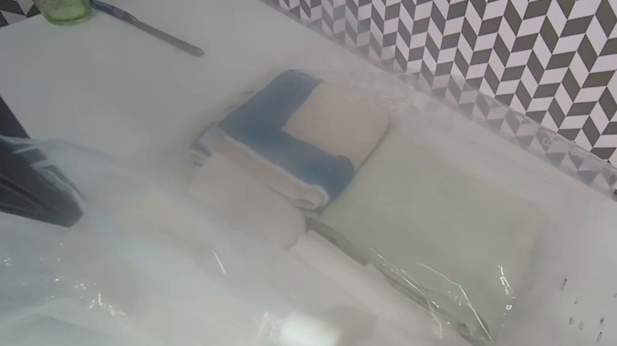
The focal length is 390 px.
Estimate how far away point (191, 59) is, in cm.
56.3
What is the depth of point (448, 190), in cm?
48.6
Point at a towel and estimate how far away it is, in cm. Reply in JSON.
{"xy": [304, 133], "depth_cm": 49.8}
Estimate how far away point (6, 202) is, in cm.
18.1
